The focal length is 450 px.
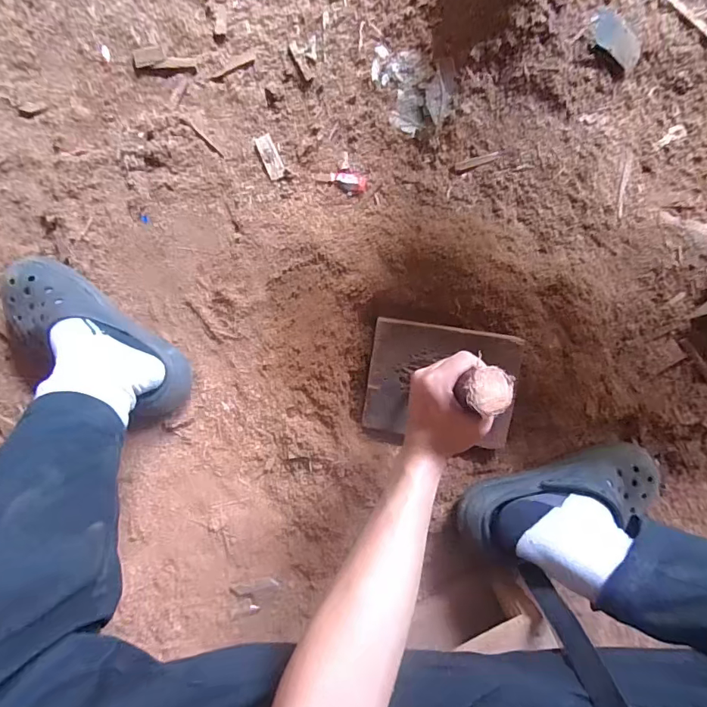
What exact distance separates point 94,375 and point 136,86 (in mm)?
427

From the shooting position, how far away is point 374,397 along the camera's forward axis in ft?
1.838

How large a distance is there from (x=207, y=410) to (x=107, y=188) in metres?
0.333

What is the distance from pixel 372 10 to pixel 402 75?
95mm

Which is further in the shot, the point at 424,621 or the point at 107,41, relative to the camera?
the point at 107,41

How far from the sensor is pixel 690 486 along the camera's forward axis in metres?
0.587

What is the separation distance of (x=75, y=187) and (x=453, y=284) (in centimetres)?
52.4

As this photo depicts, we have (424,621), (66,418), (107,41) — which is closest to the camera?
(66,418)

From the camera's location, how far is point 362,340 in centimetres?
58.5

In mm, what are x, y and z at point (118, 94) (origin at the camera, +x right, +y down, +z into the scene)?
(-329, -363, 624)

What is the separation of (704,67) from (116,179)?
823mm

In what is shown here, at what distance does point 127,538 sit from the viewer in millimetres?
583

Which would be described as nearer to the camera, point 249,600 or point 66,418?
point 66,418

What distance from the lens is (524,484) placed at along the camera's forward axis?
1.717ft

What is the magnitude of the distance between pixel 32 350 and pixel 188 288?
0.681 feet

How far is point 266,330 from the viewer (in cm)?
59.6

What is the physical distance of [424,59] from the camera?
58.9cm

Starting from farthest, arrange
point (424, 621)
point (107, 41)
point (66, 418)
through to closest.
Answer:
point (107, 41), point (424, 621), point (66, 418)

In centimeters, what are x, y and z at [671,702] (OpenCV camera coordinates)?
(23.9, 26.2, 33.5)

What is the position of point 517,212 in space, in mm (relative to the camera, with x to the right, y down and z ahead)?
(219, -188, 594)

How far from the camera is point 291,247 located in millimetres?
586

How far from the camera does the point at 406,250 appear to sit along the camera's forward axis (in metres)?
0.563

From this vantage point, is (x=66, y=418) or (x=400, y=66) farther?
(x=400, y=66)
